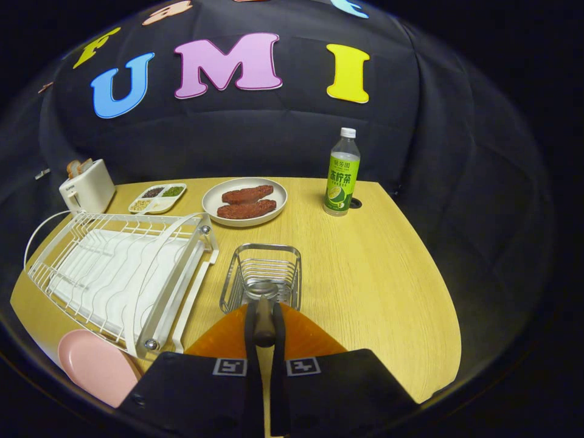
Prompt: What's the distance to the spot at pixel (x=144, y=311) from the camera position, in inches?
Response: Approximately 7.7in.

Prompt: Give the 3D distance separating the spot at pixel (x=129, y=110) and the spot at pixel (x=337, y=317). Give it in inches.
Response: Approximately 35.3in.

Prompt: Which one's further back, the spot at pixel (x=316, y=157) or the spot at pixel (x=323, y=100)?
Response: The spot at pixel (x=316, y=157).

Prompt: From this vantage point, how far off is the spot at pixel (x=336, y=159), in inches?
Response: Approximately 14.7in.

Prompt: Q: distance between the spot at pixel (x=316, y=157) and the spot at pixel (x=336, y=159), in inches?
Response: Approximately 12.1in.

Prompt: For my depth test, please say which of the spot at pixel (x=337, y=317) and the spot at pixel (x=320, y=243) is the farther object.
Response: The spot at pixel (x=320, y=243).

